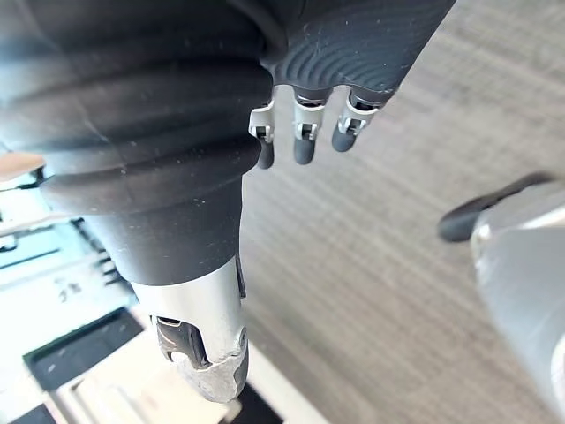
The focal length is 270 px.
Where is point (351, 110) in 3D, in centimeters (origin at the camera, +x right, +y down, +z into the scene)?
(4.6, -6.7, 16.3)

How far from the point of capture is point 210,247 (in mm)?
66

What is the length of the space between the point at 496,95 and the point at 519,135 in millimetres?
78

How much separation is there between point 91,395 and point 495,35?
132.3cm

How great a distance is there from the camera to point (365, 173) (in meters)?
0.622

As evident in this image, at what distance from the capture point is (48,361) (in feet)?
2.911

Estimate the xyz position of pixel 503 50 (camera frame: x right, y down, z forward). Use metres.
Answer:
(0.368, -0.274, 0.426)

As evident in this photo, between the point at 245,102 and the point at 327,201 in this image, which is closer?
the point at 245,102

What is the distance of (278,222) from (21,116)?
801 mm

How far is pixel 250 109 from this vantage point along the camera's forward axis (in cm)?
6.2

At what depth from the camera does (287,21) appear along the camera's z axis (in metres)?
0.063

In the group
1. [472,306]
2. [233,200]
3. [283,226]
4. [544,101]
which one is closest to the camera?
[233,200]

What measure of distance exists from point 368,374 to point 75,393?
91.8 cm

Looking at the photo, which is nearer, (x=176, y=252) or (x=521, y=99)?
(x=176, y=252)

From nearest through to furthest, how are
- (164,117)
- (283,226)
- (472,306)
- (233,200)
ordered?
(164,117), (233,200), (472,306), (283,226)

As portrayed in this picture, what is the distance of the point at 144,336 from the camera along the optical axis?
1.025 m

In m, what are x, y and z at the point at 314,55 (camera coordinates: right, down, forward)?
(0.012, -0.052, 0.084)

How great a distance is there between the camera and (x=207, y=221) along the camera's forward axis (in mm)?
62

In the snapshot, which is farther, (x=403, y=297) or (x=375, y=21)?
(x=403, y=297)

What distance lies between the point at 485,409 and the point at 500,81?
0.748m

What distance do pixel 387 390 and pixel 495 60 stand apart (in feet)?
2.872

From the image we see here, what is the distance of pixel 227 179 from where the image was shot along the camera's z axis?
0.197ft

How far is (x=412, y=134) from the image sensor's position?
0.536 meters
